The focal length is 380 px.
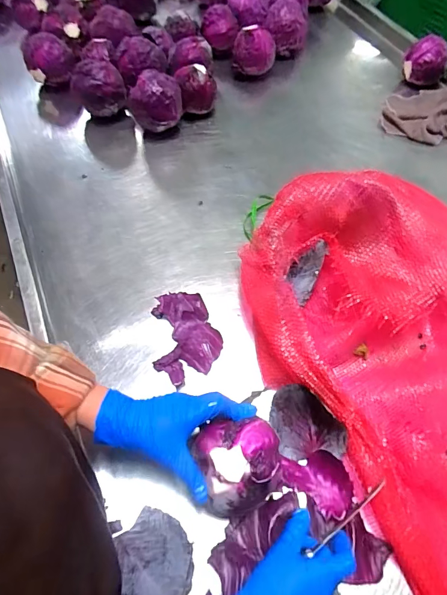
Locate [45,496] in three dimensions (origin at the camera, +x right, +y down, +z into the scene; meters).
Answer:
(-0.111, 0.125, 0.236)

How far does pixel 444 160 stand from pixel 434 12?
1780mm

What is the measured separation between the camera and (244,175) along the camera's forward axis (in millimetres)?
788

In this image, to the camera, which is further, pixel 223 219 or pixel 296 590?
pixel 223 219

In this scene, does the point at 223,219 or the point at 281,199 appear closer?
the point at 281,199

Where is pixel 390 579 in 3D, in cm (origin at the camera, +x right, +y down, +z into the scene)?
(19.6, 33.1, 41.9)

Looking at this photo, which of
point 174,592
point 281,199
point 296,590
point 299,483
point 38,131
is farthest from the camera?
point 38,131

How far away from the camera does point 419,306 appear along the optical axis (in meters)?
0.56

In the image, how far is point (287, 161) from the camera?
0.81 m

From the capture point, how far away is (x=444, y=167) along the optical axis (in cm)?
81.9

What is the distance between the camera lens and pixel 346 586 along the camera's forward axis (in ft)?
1.37

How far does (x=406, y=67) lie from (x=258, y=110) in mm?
400

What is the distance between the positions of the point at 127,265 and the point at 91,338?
0.14m

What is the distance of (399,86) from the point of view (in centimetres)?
99.3

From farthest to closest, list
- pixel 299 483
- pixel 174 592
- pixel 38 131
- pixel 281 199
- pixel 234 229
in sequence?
pixel 38 131, pixel 234 229, pixel 281 199, pixel 299 483, pixel 174 592

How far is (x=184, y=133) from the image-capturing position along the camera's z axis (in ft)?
2.74

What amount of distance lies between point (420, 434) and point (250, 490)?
227 millimetres

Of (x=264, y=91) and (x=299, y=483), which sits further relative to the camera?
(x=264, y=91)

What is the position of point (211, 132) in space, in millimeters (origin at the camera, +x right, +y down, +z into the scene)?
(-24, -363, 848)

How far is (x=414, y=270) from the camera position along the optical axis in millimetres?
589

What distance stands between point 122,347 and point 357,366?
1.182ft

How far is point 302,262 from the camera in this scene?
1.998 feet

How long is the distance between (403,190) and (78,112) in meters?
0.75
